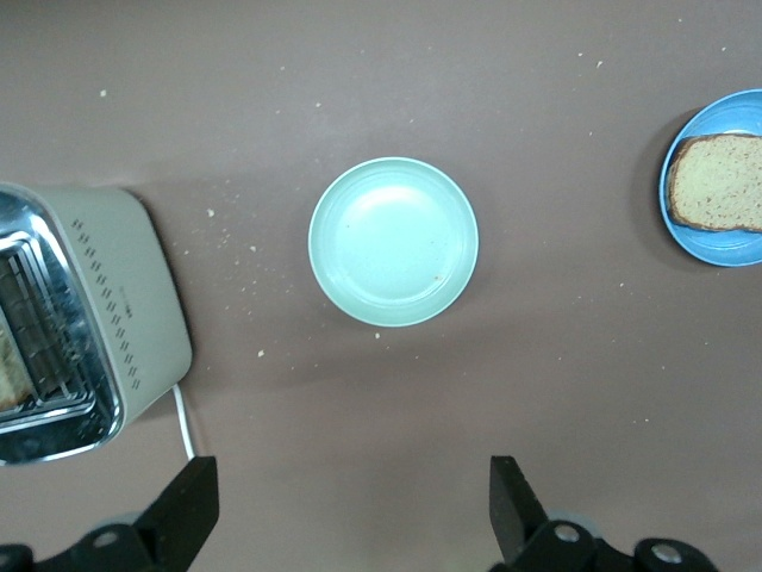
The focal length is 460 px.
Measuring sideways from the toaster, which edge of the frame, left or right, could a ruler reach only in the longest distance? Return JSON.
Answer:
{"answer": "right"}
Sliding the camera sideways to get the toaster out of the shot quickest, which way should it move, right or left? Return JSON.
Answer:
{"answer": "right"}
